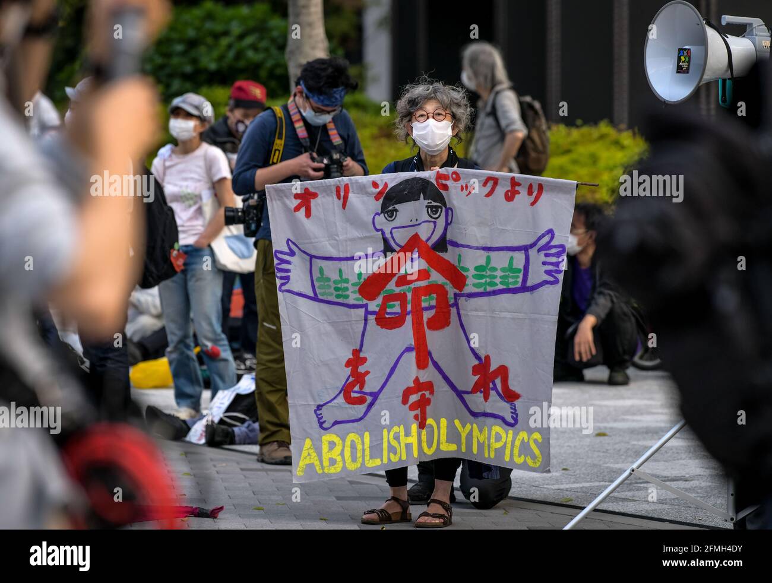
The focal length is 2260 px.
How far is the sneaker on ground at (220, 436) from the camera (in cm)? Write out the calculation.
Edges: (205, 435), (235, 435)
Real size ≈ 20.0 cm
Size in pixels = 235 - 205 = 30 px
Depth = focal length · real size / size in pixels = 2260 · 20.0 / 30 = 1506.7 cm
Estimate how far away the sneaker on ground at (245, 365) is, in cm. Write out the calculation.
Edges: (234, 363), (256, 363)
Real size ≈ 18.8 cm
Size in pixels = 256 - 234 = 22 px
Depth = focal length · real size / size in pixels = 2260 · 18.8 / 22 = 1931.3 cm
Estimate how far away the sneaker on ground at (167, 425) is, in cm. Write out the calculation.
Edges: (144, 413), (189, 431)
Real size ≈ 31.1 cm
Size in pixels = √((189 - 144)² + (431 - 413)²) = 48 px
Depth = focal length · real size / size in pixels = 2260 · 31.1 / 48 = 1464.3 cm
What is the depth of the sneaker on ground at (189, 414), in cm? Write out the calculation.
Edges: (175, 411), (200, 417)
Real size ≈ 18.4 cm
Size in pixels = √((200 - 175)² + (417 - 411)²) = 26 px
Depth = focal length · real size / size in pixels = 2260 · 18.4 / 26 = 1599.4 cm
